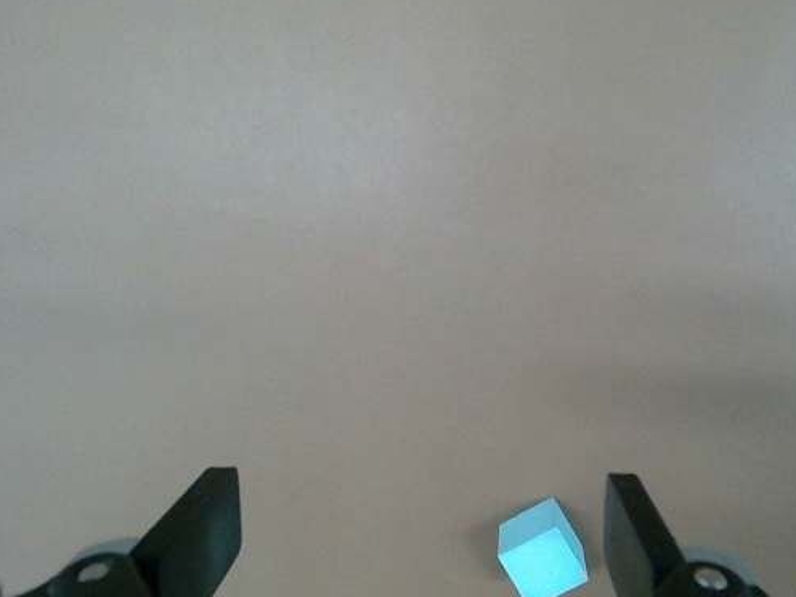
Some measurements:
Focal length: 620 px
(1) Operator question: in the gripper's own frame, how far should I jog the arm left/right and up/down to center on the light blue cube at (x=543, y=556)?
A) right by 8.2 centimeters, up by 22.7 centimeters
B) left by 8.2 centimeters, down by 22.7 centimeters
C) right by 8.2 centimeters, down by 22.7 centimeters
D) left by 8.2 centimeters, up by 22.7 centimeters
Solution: C
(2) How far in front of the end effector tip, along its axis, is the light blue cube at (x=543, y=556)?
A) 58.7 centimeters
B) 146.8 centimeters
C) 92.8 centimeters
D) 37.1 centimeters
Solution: D
